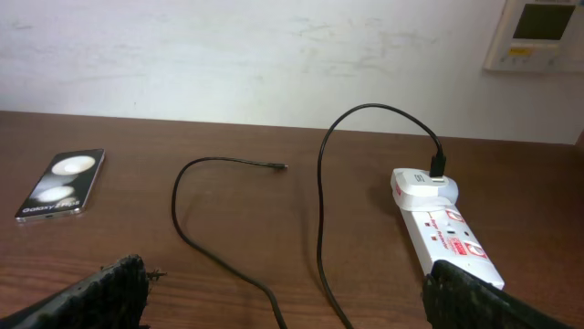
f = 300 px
1. whats the distance to the phone at <57, 197> from the gripper fingers
(A) 21 centimeters (B) 42 centimeters
(B) 42 centimeters
